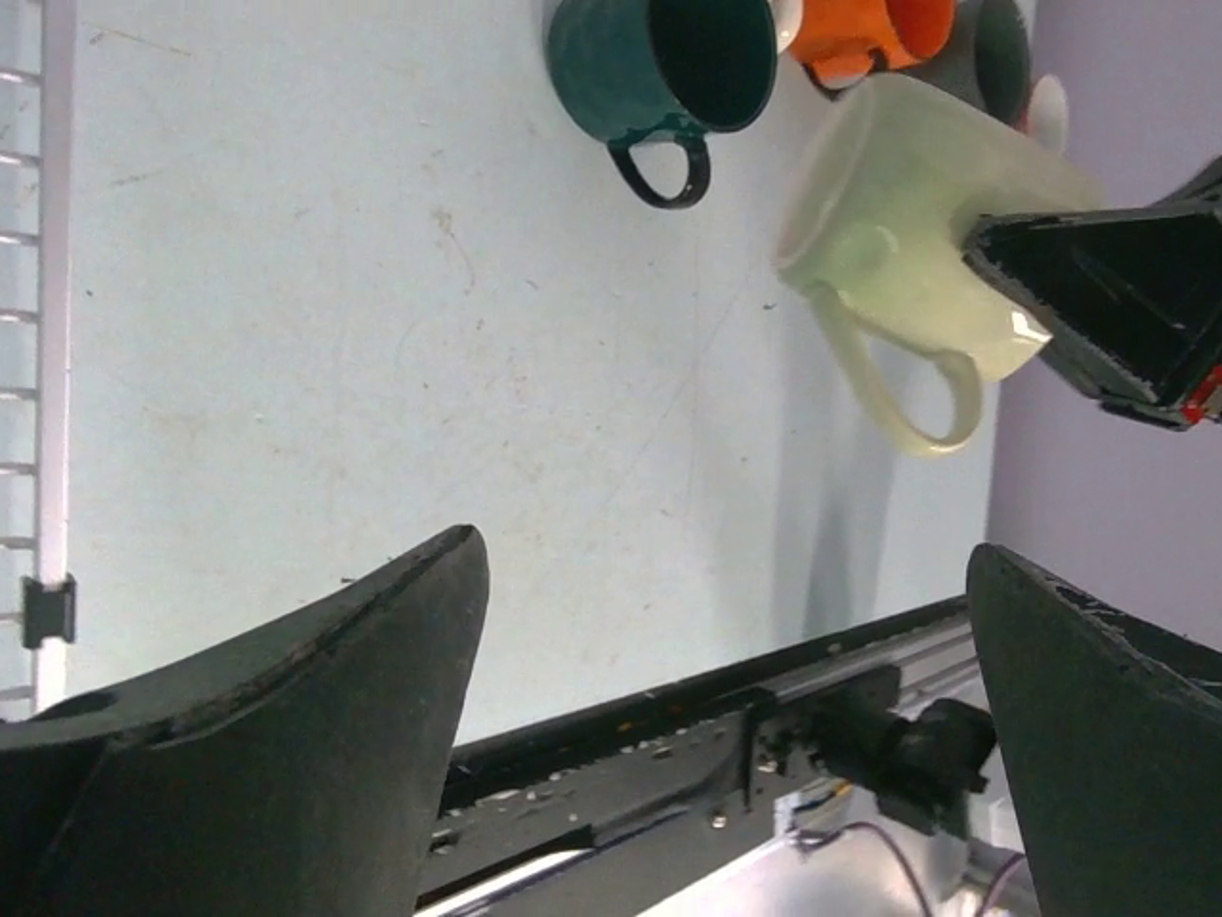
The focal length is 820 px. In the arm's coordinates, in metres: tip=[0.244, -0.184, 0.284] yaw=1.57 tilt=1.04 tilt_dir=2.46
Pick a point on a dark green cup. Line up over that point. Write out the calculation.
Dark green cup: at (694, 56)
Where the gripper would land: (244, 439)
Error right in the picture ~ 0.225 m
Error up in the picture ~ 0.191 m
Picture right, in the arm's axes = (cos(yaw), sin(yaw)) = (cos(1.57), sin(1.57)) = (0.001, 1.000)
Picture up, in the arm's axes = (-sin(yaw), cos(yaw)) = (-1.000, 0.001)
Move = error right * picture right + error up * picture up = 0.225 * (0.001, 1.000) + 0.191 * (-1.000, 0.001) = (-0.191, 0.225) m
Target = tip + move = (0.244, -0.184) + (-0.191, 0.225) = (0.053, 0.041) m
Distance to move = sqrt((-0.191)**2 + 0.225**2) = 0.295 m
Lined up before the move (within 0.02 m)? 0.295 >= 0.02, so no
